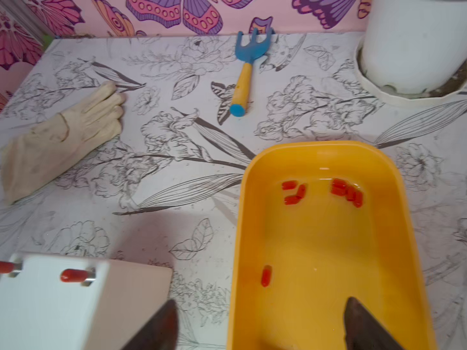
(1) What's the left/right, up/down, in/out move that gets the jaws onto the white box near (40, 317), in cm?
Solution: Left by 18.1 centimeters / down by 8.0 centimeters / forward by 5.1 centimeters.
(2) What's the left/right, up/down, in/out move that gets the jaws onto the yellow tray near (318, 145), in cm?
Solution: Right by 6.4 centimeters / up by 1.9 centimeters / forward by 17.7 centimeters.
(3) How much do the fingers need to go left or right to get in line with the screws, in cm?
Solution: Left by 14.5 centimeters.
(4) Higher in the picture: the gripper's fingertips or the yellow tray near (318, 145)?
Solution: The yellow tray near (318, 145).
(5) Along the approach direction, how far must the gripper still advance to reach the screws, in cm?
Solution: 6.0 centimeters.
